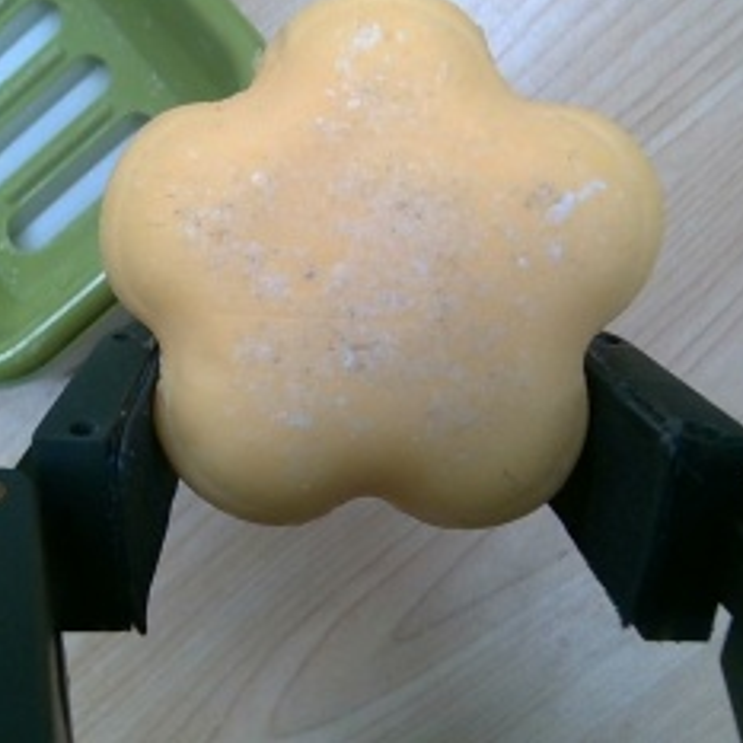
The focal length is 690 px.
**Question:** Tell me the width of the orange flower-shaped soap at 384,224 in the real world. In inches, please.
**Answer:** 2.3 inches

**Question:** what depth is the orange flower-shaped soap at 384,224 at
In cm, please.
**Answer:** 7.2 centimetres

